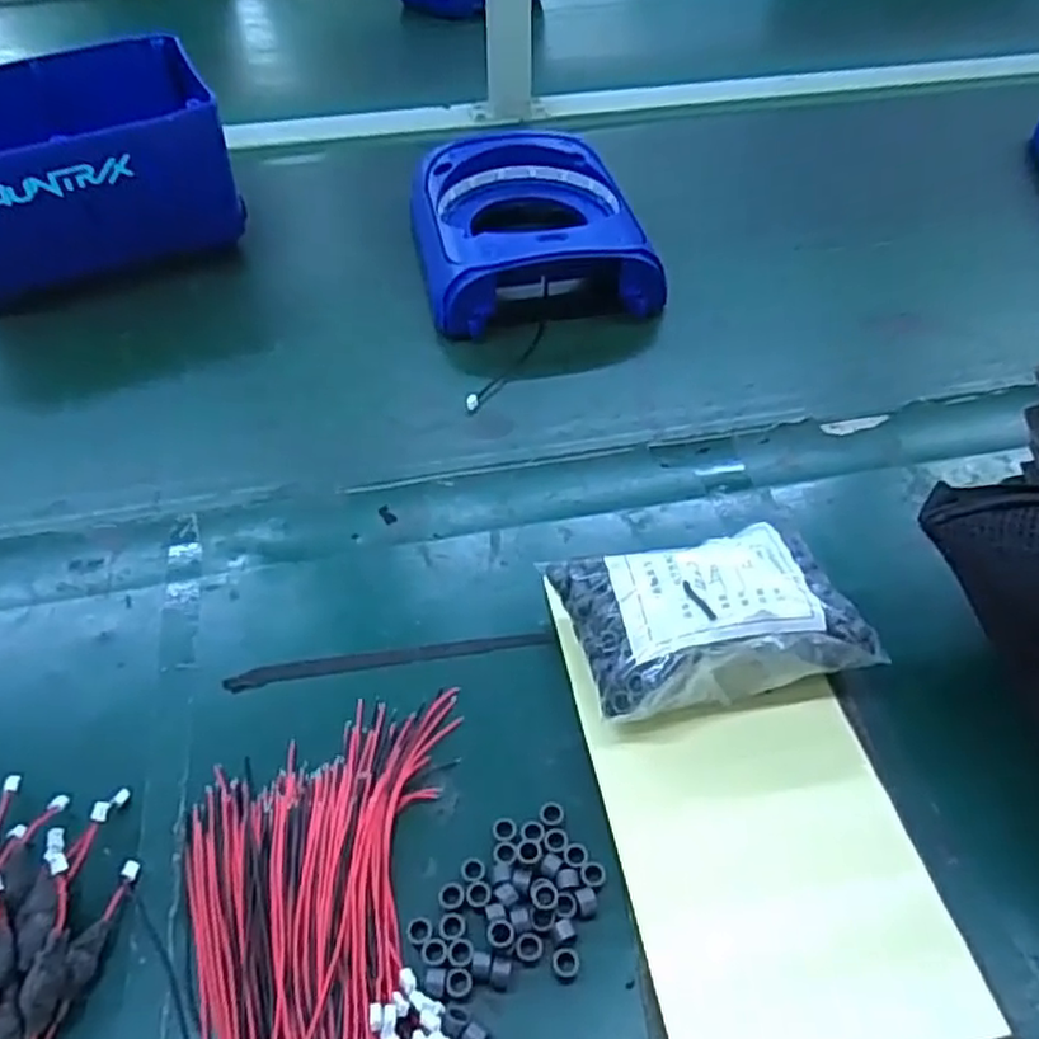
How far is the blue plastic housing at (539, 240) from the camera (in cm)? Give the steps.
Opposite edges: (417, 255), (658, 255)
Real size ≈ 19.2 cm
Size in the image = 658 − 417 = 241 px
Focal length ≈ 850 px
Distance from the camera = focal length × real size / size in the image = 850 × 19.2 / 241 = 67.7 cm
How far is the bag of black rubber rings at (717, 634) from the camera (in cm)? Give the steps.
Opposite edges: (546, 568), (888, 661)
Real size ≈ 17.0 cm
Size in the image = √((888 − 546)² + (661 − 568)²) = 354 px
Distance from the camera = focal length × real size / size in the image = 850 × 17.0 / 354 = 40.8 cm
